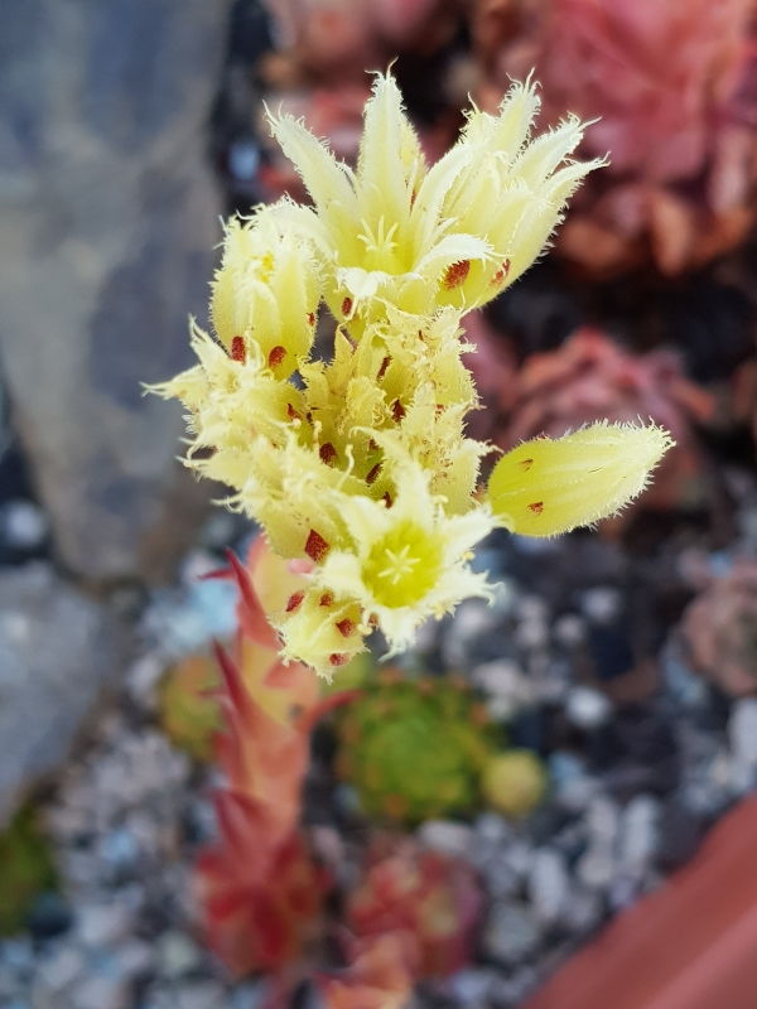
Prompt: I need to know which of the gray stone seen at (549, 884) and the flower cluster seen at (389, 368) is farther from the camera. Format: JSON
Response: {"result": "gray stone"}

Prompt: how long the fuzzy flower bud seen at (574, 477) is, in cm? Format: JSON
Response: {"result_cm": 1.7}

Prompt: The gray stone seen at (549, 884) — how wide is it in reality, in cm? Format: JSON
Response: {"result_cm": 0.6}

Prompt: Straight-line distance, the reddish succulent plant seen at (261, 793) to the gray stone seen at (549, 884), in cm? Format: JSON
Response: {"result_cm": 5.6}

